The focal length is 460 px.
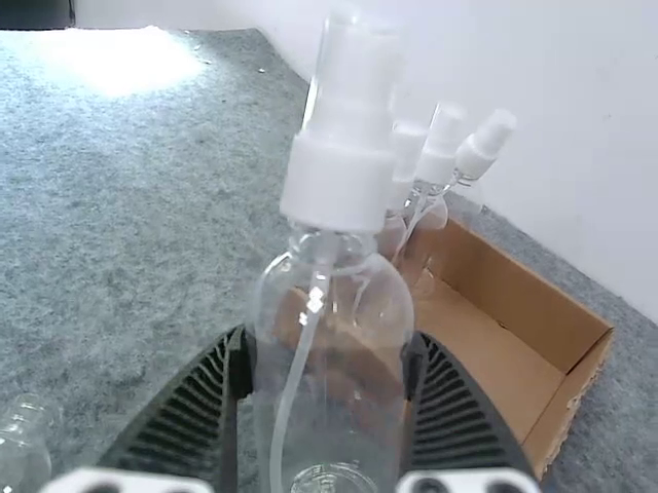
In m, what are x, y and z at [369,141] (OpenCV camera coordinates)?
(0.007, -0.022, 0.098)

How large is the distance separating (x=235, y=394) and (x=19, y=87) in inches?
19.19

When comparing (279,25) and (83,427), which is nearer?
(83,427)

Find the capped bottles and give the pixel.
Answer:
(442,144)

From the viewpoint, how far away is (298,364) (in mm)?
117

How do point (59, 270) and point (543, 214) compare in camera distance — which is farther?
point (543, 214)

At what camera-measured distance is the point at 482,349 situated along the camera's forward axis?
1.118 ft

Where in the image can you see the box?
(514, 340)

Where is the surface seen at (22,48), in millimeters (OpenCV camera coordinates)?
(-354, -222, 515)

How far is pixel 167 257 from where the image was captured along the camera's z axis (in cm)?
32.9

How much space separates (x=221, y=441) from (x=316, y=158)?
5.9 centimetres

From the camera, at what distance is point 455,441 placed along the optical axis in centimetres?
8.6

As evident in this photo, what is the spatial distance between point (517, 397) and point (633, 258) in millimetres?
210

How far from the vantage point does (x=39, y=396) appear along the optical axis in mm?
234

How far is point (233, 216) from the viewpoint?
0.384 metres

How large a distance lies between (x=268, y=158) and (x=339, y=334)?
14.98 inches

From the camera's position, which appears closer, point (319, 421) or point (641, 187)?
point (319, 421)

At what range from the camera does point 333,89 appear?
3.76 inches

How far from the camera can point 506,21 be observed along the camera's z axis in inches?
17.68
